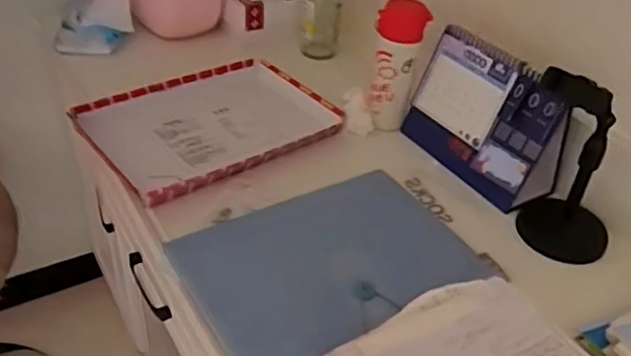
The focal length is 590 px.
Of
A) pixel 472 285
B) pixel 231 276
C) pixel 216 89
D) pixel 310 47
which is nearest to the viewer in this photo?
pixel 472 285

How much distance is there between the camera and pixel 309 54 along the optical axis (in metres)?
1.100

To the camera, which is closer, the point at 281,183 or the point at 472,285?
the point at 472,285

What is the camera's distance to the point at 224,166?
0.814 meters

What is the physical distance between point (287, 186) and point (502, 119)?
11.70 inches

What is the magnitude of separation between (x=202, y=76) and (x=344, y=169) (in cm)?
31.6

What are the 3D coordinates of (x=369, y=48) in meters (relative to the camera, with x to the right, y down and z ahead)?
(0.097, -0.234, 1.065)

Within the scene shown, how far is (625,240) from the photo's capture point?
0.743 meters

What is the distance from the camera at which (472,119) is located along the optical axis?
0.817 meters

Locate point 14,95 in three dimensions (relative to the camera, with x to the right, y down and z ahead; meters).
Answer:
(-0.566, -0.155, 1.114)

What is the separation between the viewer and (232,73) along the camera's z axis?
0.980 meters

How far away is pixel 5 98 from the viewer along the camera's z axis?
44.02 inches

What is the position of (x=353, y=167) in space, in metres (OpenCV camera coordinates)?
(0.053, -0.015, 0.834)

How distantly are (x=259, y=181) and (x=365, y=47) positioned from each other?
0.392 m

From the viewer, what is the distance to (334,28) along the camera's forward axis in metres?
1.043

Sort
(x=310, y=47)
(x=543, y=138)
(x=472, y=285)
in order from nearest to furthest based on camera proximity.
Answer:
(x=472, y=285), (x=543, y=138), (x=310, y=47)

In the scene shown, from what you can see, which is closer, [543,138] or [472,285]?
[472,285]

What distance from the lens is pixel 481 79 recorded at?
0.804 metres

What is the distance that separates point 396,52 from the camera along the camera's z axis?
84.8 cm

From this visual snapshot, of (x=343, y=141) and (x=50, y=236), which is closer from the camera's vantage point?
(x=343, y=141)

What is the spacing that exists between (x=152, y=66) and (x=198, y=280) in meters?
0.572

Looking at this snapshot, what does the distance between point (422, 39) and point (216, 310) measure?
0.467 metres

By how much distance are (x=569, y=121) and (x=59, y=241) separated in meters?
1.060
